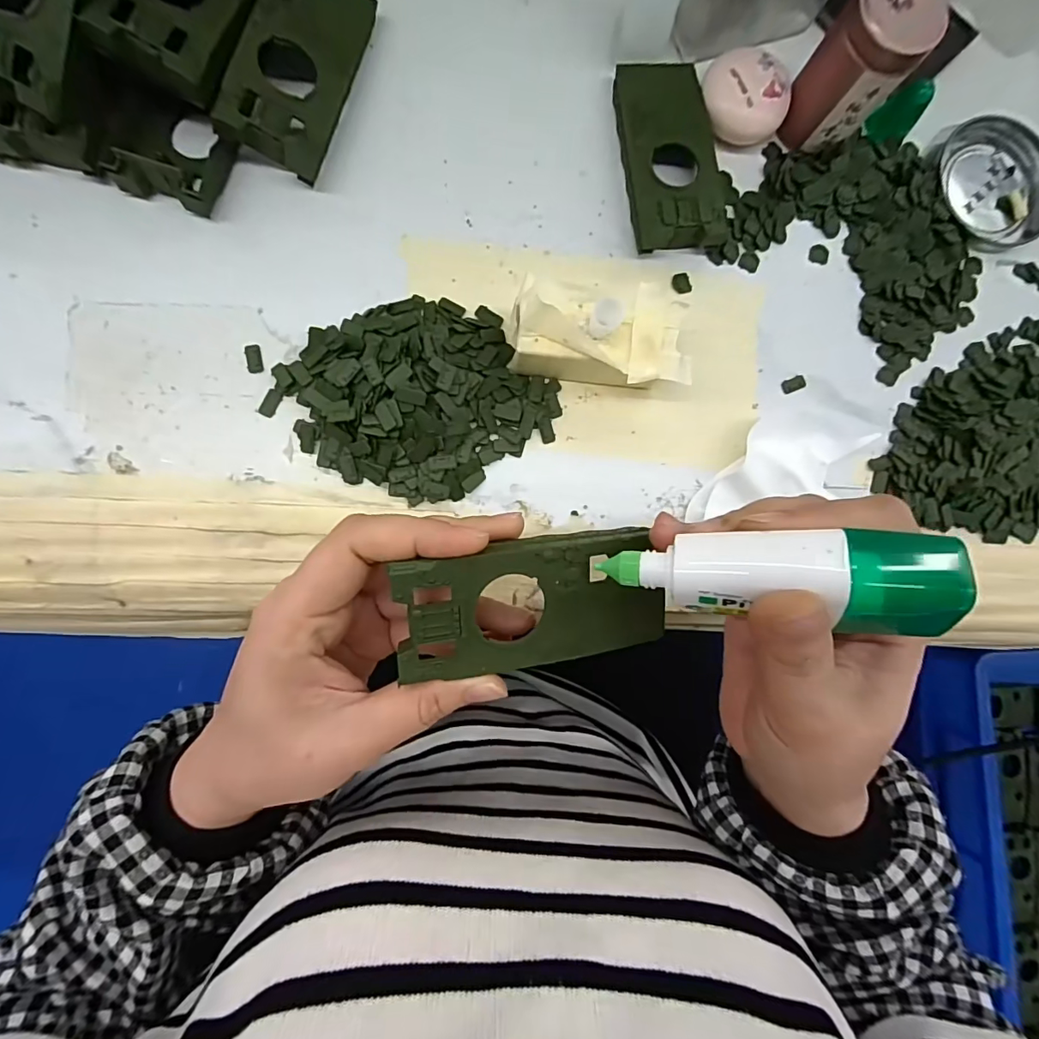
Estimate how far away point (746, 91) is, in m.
0.258
